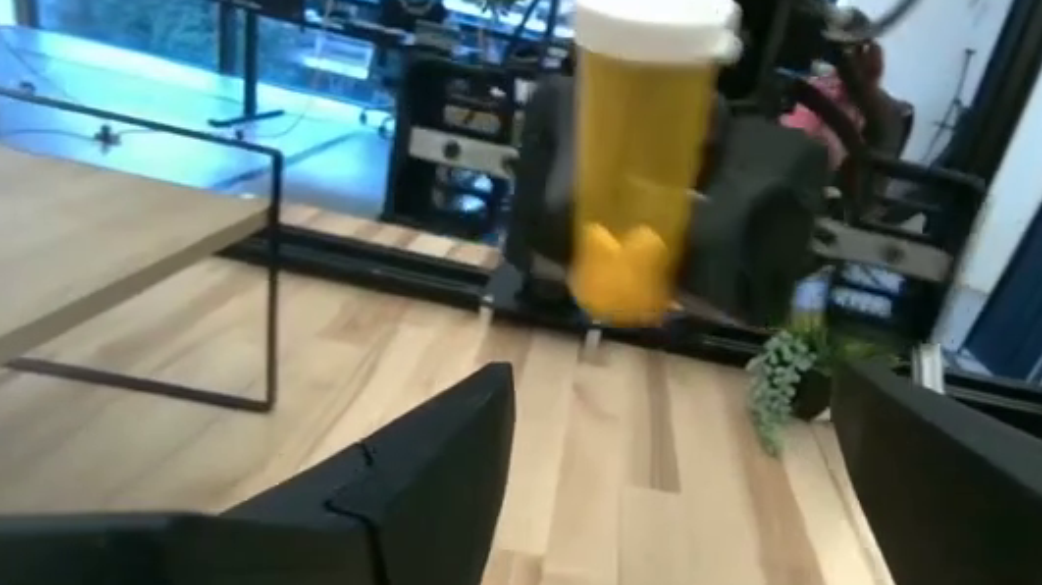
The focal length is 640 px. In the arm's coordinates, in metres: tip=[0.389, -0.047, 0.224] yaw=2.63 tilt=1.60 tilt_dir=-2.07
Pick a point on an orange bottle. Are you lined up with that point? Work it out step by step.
Orange bottle: at (638, 144)
Where the gripper would land if it went straight down: below the image
Gap right in the image ≈ -0.015 m
Gap up in the image ≈ 0.010 m
Image right, in the arm's axes = (cos(yaw), sin(yaw)) = (cos(2.63), sin(2.63)) = (-0.872, 0.490)
Image up, in the arm's axes = (-sin(yaw), cos(yaw)) = (-0.490, -0.872)
Move = gap right · image right + gap up · image up = -0.015 · (-0.872, 0.490) + 0.010 · (-0.490, -0.872) = (0.008, -0.016) m
New position = tip + move = (0.389, -0.047) + (0.008, -0.016) = (0.397, -0.063) m
Distance to move = √(0.008² + (-0.016)²) = 0.018 m
Lined up (within 0.02 m)? 0.018 < 0.02, so yes
